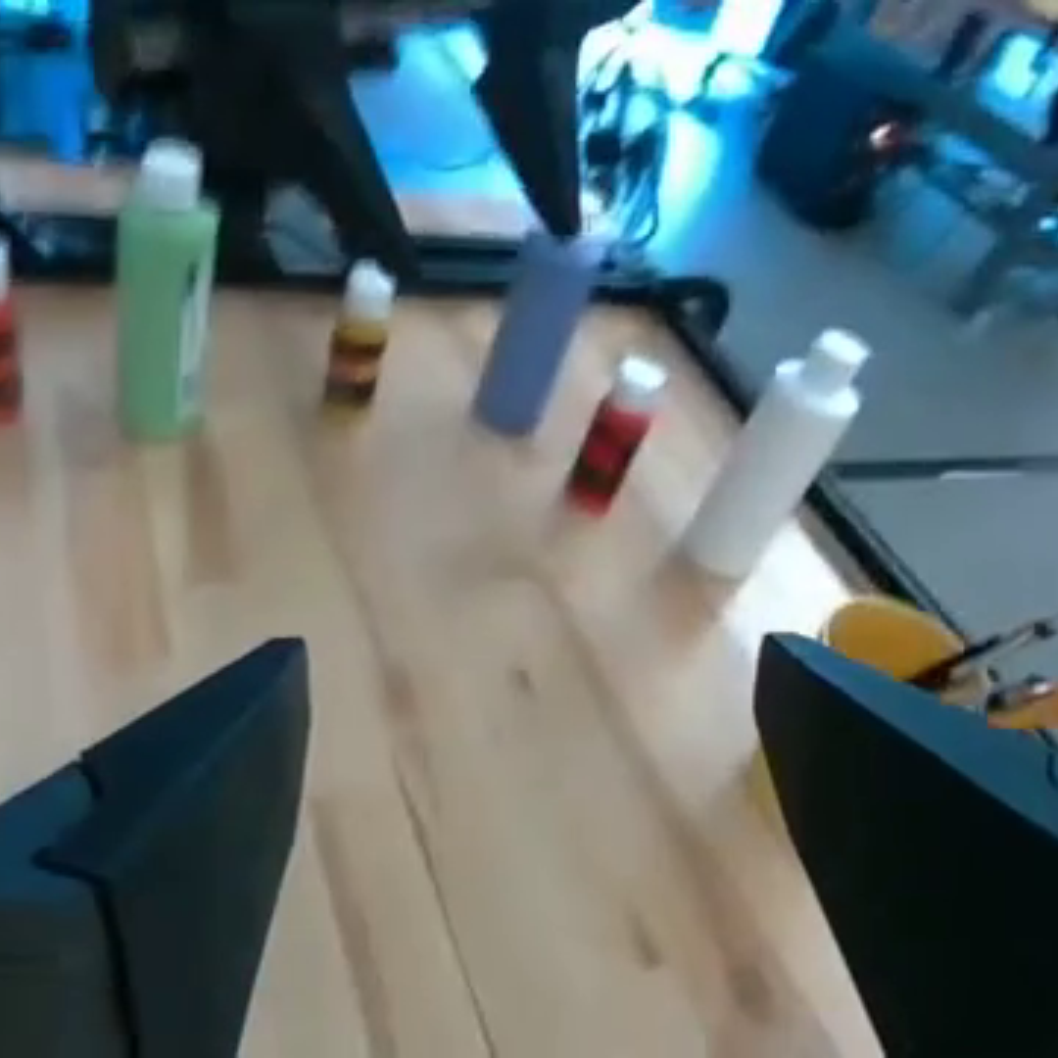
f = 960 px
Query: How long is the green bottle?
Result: 16.6 cm.
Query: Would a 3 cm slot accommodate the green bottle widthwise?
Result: No.
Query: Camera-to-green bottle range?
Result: 48.1 cm.
